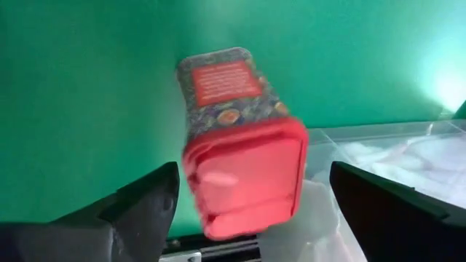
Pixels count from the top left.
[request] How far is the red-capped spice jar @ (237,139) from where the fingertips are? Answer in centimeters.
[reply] 3.9 cm
